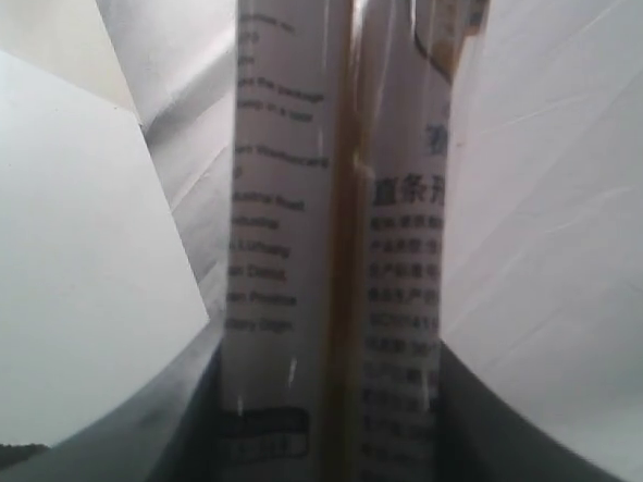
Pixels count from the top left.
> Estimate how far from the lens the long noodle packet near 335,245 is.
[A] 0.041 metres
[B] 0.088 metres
[B]
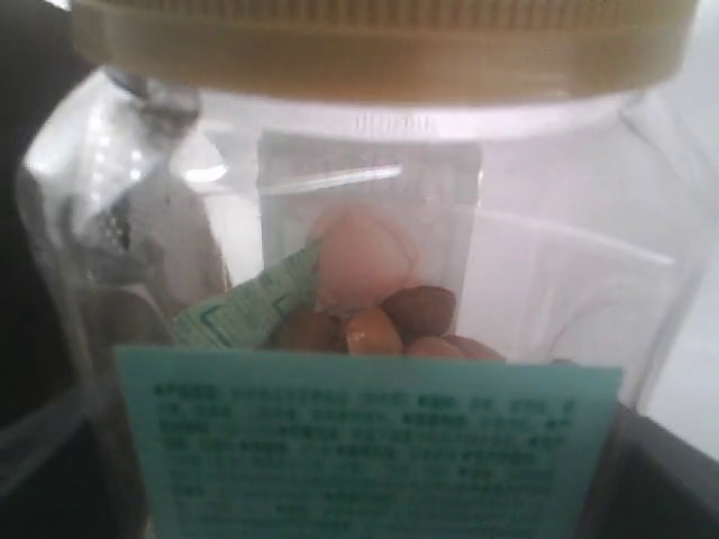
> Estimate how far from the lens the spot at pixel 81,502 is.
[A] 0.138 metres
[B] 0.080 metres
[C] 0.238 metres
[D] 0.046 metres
[B]
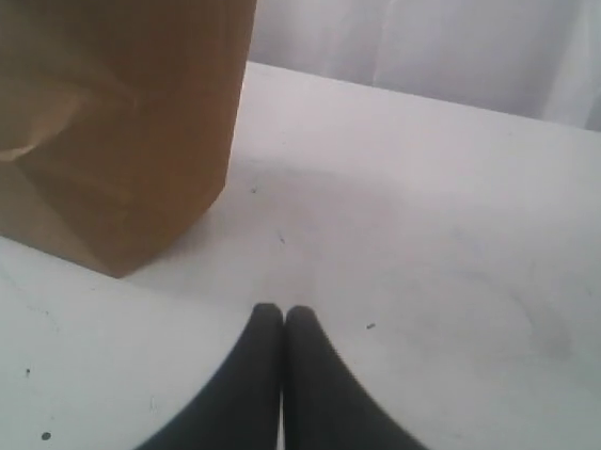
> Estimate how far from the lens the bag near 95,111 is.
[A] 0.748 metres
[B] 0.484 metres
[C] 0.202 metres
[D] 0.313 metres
[D]
